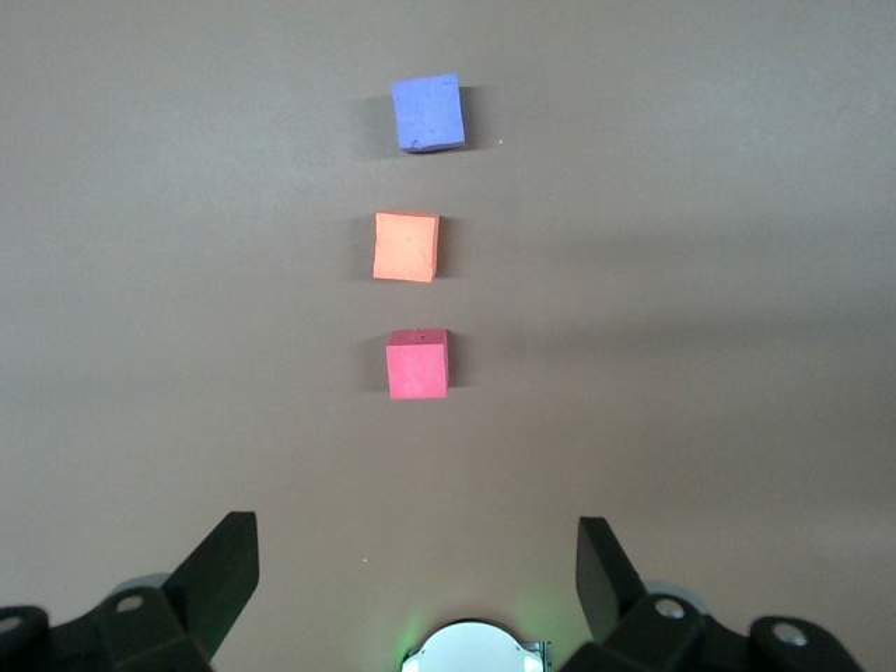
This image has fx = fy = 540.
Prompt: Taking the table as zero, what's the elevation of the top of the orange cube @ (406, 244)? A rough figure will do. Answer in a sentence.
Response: Measured up from the table, the highest point of the orange cube @ (406, 244) is at 6 cm.

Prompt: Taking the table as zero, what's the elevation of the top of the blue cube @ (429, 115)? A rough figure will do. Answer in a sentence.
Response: The top of the blue cube @ (429, 115) is 6 cm above the table.

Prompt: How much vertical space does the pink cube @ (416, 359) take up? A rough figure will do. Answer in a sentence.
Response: In this pose, the height of the pink cube @ (416, 359) is 6 cm.

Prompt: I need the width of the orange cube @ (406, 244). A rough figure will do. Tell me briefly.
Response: The width of the orange cube @ (406, 244) is 6 cm.

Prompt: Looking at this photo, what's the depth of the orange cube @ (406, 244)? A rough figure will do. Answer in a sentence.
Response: The orange cube @ (406, 244) has a depth from the camera of 53 cm.

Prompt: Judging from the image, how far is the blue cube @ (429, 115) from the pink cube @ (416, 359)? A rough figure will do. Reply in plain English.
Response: Straight-line distance, the blue cube @ (429, 115) to the pink cube @ (416, 359): 24 cm.

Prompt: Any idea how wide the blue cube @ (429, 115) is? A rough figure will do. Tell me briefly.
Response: The true width of the blue cube @ (429, 115) is 6 cm.

